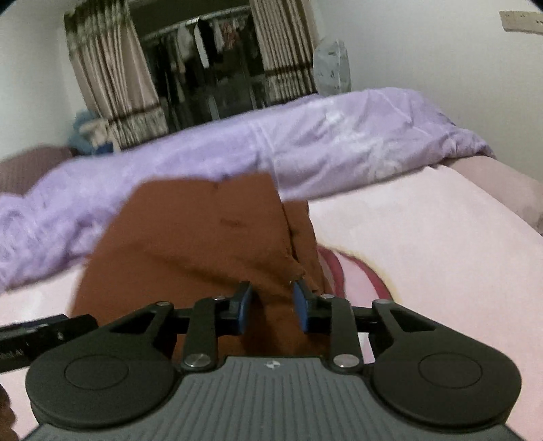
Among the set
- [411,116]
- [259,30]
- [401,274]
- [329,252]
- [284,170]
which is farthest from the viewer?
[259,30]

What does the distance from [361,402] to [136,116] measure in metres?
2.522

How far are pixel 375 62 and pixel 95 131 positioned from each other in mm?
2527

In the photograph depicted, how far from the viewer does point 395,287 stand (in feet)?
0.764

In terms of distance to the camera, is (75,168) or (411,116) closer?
(411,116)

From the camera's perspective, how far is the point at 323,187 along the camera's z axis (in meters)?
0.418

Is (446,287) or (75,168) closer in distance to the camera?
(446,287)

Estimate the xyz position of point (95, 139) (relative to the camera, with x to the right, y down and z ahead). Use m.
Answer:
(-1.717, -0.872, 1.891)

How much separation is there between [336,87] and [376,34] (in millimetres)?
696

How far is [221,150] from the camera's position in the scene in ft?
1.847

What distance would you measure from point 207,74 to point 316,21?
56.80 inches

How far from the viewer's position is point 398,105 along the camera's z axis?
0.590 m

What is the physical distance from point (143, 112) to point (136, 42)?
758 mm

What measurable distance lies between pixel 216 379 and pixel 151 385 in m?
0.016

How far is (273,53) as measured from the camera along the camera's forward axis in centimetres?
190.9

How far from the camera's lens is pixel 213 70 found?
2.545 meters

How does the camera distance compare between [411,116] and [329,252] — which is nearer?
[329,252]

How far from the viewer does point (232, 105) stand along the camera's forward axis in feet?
9.766

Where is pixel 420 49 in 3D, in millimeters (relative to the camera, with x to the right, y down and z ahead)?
(818, -998, 948)

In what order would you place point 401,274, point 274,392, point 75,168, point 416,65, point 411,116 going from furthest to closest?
point 75,168
point 416,65
point 411,116
point 401,274
point 274,392

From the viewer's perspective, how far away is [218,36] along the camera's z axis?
7.249ft

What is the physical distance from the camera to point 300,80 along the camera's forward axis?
2.039m

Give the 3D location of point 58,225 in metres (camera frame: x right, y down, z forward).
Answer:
(-0.639, -0.012, 0.550)
